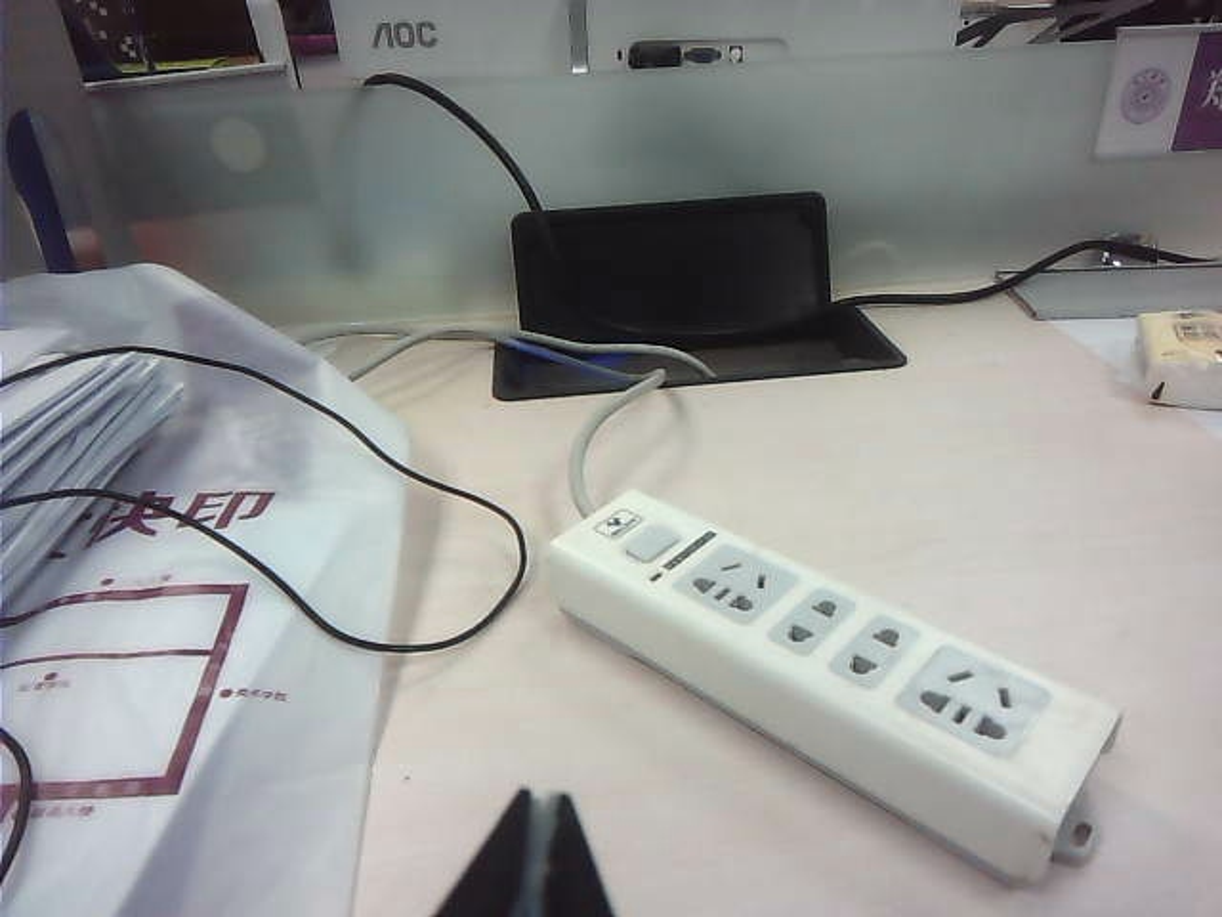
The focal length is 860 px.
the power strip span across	5.8 centimetres
